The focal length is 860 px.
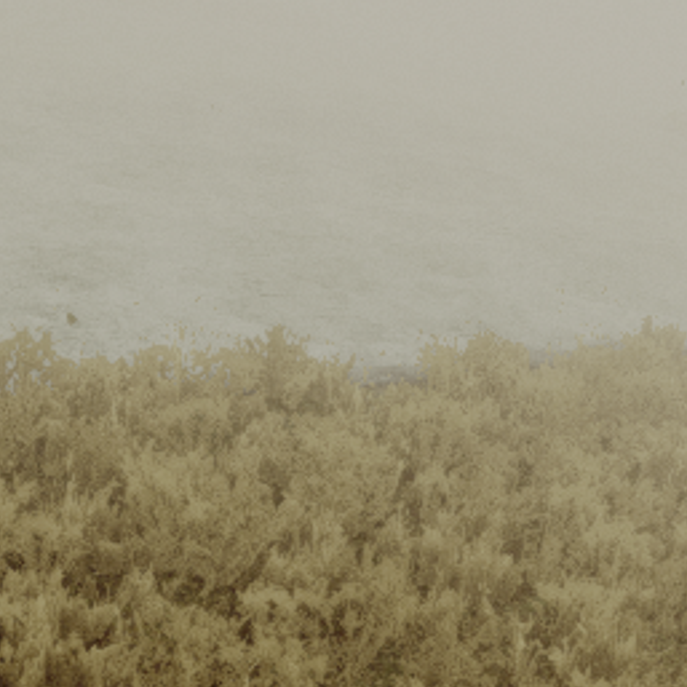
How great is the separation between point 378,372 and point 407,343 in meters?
1.04

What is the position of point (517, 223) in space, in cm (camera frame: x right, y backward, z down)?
(303, -1501, -217)

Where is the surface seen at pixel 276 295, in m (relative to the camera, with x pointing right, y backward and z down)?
(-0.78, -9.75, -0.58)

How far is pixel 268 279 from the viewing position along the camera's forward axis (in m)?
10.2

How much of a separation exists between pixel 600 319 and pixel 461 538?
21.0 ft

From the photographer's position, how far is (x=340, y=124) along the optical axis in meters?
21.5

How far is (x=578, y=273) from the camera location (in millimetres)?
12738

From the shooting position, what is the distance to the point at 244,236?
11.6m

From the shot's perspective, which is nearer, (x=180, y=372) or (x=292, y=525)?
(x=292, y=525)

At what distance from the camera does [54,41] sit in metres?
29.0

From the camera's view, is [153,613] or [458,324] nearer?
[153,613]

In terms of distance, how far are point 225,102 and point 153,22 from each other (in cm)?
2432

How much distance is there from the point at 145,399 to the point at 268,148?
39.0 ft

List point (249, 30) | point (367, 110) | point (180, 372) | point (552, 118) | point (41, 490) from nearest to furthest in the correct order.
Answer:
point (41, 490) → point (180, 372) → point (367, 110) → point (552, 118) → point (249, 30)

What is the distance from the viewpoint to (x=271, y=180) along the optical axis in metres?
14.8

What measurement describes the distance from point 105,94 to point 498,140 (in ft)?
35.1

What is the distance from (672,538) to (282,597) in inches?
117

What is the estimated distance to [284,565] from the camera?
4.70 meters

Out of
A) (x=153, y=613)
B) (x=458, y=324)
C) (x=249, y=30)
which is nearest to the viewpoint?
(x=153, y=613)

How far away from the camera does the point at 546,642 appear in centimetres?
500

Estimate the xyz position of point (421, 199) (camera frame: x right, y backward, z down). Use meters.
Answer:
(1.39, -15.43, -2.67)

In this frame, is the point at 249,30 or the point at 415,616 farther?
the point at 249,30
